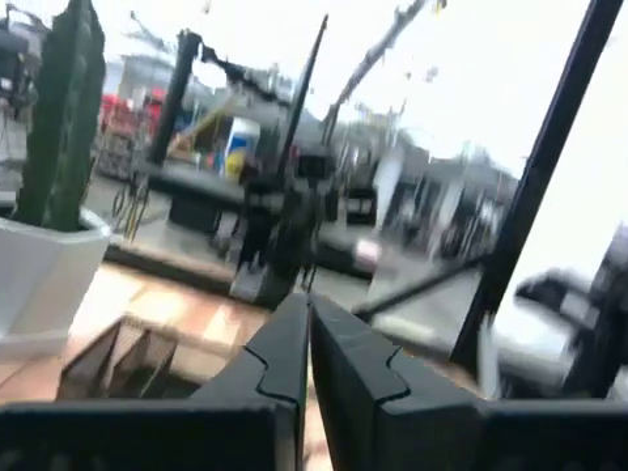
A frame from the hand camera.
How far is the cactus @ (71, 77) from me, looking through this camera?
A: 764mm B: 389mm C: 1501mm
B: 389mm
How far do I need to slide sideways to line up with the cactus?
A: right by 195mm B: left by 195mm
B: left by 195mm
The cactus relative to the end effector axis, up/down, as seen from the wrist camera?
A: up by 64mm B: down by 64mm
A: up by 64mm
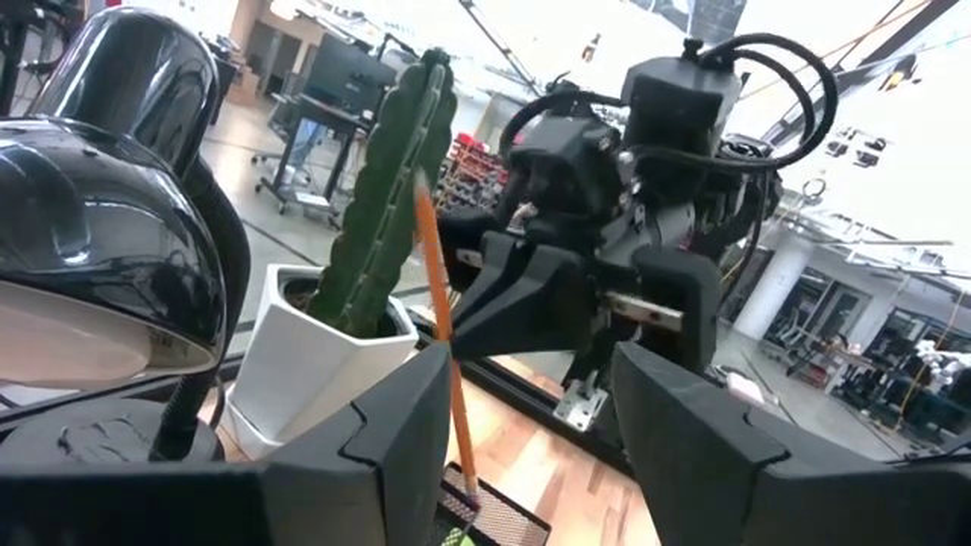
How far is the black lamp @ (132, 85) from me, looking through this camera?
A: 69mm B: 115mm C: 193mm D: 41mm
C: 193mm
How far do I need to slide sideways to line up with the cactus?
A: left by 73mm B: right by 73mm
A: left by 73mm
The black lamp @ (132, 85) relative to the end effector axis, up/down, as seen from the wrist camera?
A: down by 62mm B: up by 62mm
B: up by 62mm
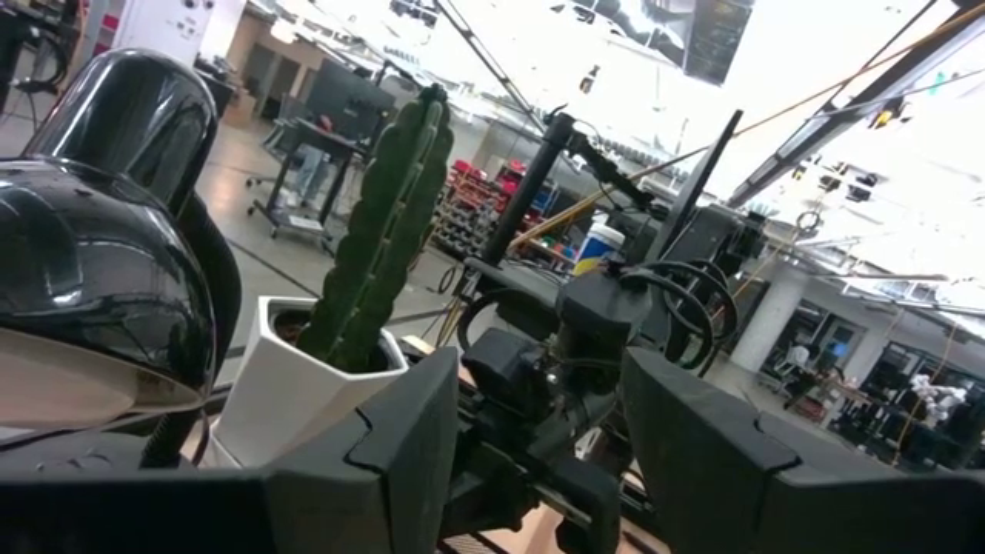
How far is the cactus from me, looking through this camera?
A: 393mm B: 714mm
A: 393mm
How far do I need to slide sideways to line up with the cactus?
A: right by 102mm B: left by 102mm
B: left by 102mm
